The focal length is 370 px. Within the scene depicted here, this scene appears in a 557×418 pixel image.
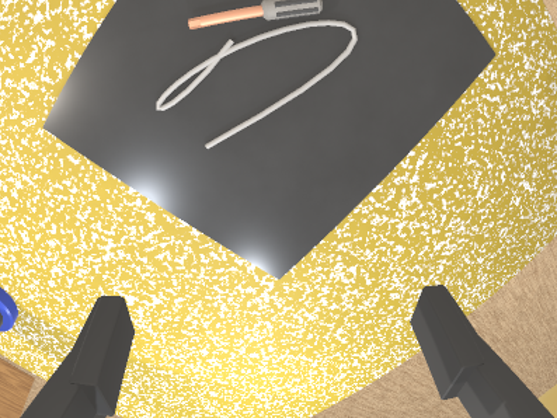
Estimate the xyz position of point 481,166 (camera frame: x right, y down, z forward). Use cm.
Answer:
(24.1, -4.8, 39.3)

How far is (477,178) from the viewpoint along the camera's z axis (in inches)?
15.79

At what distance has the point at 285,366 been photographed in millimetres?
533

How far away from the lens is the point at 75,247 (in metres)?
0.384

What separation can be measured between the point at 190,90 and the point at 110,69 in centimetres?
7.7

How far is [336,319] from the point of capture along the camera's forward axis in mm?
488

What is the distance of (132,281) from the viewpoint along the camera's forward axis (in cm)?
41.7

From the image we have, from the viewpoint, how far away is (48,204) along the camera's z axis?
35.2 cm

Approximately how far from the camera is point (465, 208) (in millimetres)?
420

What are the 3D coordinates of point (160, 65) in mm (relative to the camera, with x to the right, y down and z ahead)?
(-102, -126, 297)

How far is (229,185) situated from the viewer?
36.6cm

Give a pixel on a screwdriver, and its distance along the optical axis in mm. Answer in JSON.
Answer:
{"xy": [268, 10], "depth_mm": 269}
